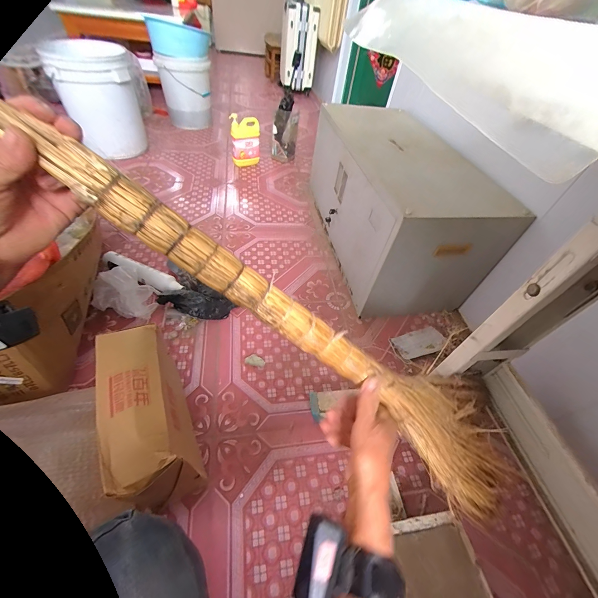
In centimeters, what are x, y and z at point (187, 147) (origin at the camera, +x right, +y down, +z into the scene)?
(-65.9, -89.0, 164.8)

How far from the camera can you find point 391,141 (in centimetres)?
98.3

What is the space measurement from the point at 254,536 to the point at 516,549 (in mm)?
529

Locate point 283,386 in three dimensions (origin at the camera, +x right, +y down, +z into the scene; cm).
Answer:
(-4.2, 23.5, 75.4)

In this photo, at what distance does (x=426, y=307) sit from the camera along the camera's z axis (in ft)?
3.15

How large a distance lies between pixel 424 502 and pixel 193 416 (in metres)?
0.56

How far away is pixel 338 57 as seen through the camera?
1.97 metres

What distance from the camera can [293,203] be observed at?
1.32m

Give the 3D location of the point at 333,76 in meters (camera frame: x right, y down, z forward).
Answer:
(0.253, -1.627, 2.048)

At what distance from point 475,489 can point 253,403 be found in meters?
0.49

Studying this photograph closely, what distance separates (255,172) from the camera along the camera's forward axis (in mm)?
1471

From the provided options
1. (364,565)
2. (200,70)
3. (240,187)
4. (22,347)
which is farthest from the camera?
(200,70)

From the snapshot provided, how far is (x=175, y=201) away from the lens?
125.7 cm

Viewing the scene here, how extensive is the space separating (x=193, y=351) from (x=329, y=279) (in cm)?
53.0

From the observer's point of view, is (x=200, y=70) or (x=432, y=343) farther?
(x=200, y=70)

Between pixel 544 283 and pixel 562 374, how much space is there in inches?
16.91

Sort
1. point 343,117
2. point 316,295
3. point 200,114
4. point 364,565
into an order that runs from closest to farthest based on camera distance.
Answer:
point 364,565 < point 316,295 < point 343,117 < point 200,114

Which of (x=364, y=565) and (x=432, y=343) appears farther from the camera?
(x=432, y=343)

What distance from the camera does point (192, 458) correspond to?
56.8cm

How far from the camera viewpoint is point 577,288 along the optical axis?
44.0cm

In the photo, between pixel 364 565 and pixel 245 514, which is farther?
pixel 245 514

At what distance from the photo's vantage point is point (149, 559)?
245 mm

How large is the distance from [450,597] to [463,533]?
9.6 centimetres
